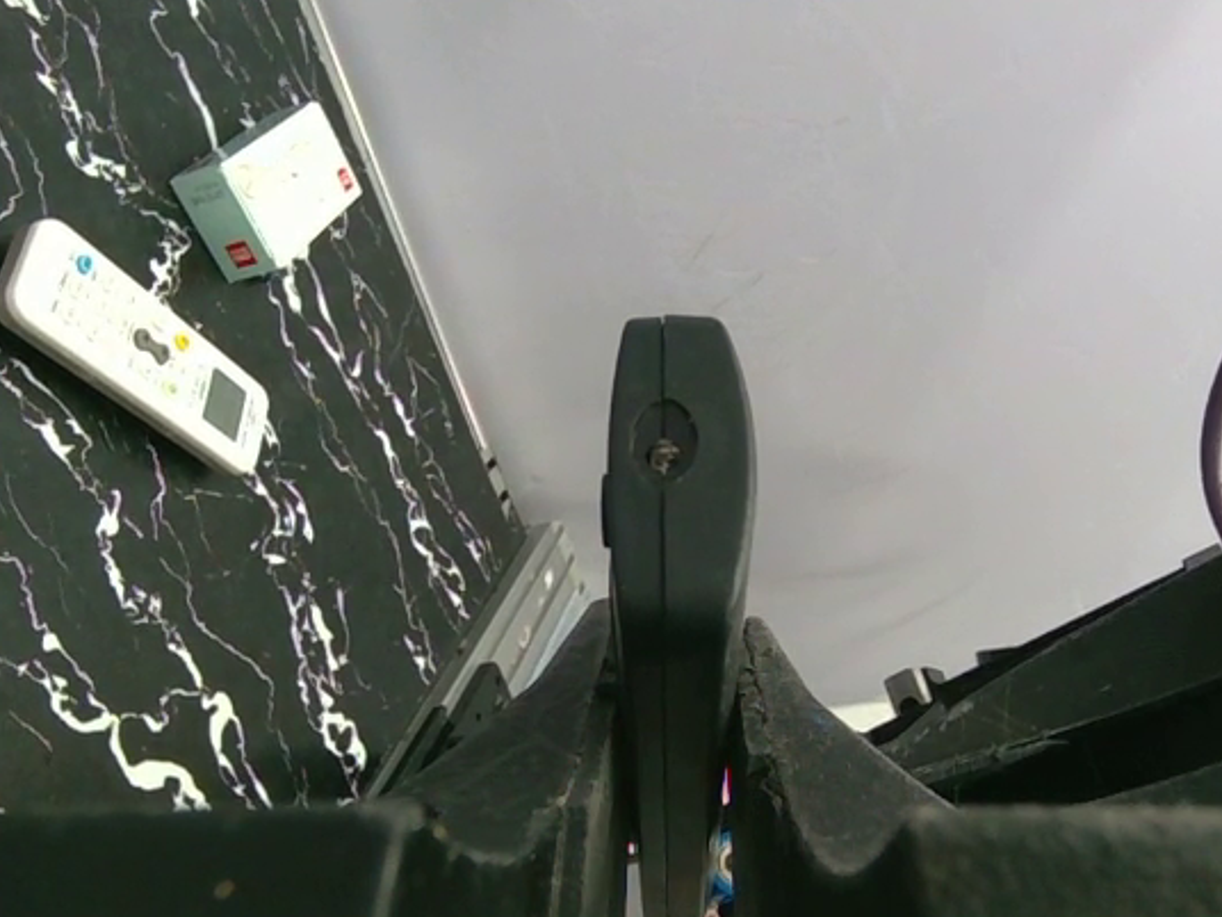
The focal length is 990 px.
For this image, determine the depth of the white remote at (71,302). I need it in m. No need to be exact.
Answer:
0.37 metres.
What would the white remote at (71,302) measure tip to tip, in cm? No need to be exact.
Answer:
13 centimetres.
